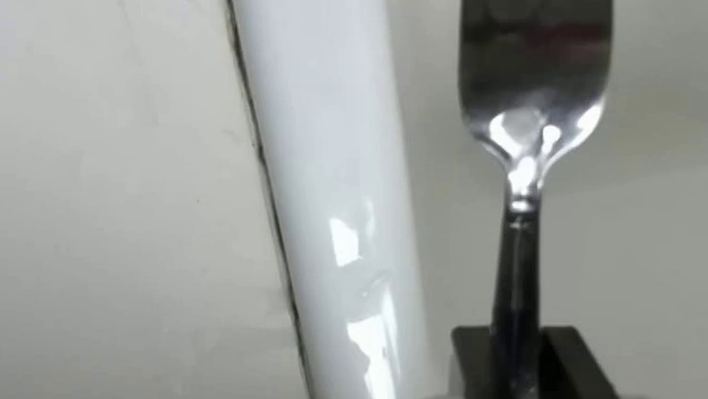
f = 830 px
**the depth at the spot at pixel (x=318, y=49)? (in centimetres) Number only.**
25.5

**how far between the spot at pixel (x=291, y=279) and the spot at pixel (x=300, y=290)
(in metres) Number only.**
0.005

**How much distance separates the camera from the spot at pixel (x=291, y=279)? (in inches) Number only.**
11.4

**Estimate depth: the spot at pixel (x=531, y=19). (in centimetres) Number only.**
15.4

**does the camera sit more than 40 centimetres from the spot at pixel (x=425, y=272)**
No.

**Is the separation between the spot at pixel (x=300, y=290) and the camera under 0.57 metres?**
Yes.

